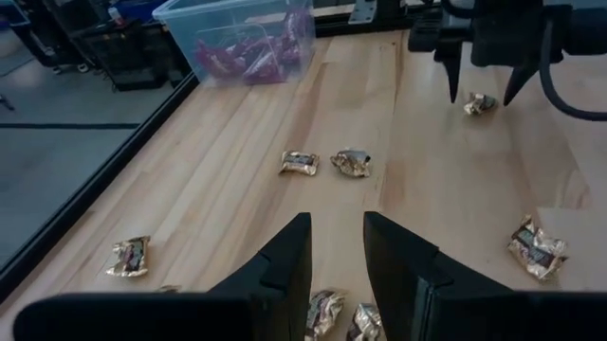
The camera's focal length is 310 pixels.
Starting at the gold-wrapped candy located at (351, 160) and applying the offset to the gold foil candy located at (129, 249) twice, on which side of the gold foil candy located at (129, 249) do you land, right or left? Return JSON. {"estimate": "left"}
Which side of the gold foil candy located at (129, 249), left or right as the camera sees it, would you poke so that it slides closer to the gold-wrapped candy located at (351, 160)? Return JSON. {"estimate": "left"}
